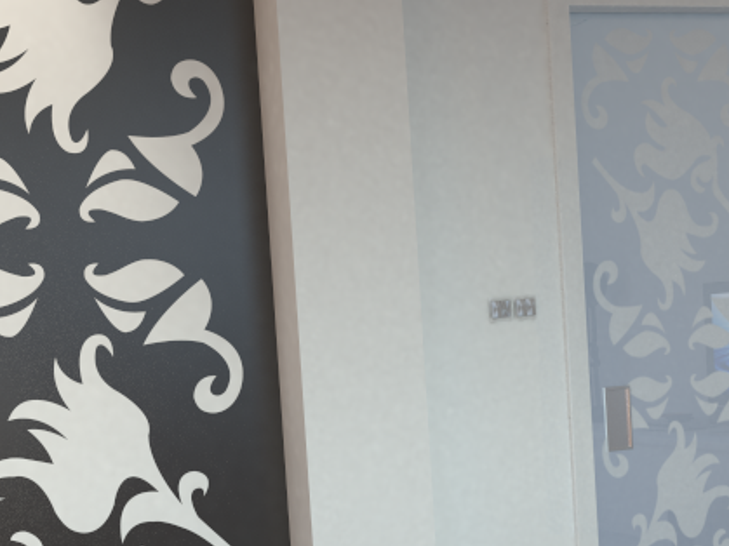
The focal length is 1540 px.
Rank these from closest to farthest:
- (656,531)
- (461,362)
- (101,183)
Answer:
(101,183) → (461,362) → (656,531)

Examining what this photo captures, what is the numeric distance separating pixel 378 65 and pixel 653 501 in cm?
182

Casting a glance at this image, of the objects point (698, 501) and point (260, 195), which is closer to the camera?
point (260, 195)

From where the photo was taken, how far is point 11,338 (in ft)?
14.5

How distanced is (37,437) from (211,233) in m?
0.80

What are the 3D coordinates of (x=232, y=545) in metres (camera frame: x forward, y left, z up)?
(4.64, 0.40, -0.83)

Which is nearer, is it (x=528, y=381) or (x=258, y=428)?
(x=258, y=428)

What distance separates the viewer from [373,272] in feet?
15.3

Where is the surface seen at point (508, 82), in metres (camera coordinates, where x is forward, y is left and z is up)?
(5.08, -0.46, 0.61)

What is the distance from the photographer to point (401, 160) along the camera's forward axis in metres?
4.71

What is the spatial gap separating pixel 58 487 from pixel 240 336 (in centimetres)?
72

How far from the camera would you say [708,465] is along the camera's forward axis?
17.8 feet

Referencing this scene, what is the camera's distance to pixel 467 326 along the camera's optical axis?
16.4 ft

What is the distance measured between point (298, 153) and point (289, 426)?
0.82 metres

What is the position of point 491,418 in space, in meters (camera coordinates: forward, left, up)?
(5.00, -0.41, -0.47)

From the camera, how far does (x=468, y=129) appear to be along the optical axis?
5020mm

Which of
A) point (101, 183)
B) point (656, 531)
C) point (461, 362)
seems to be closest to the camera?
point (101, 183)

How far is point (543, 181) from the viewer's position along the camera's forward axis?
5115 millimetres

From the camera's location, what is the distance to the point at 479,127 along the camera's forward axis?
5.04 m

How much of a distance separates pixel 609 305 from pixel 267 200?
1.30 meters

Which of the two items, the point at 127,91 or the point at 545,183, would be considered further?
the point at 545,183

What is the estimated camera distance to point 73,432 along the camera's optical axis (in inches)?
176

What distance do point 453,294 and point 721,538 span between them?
138cm
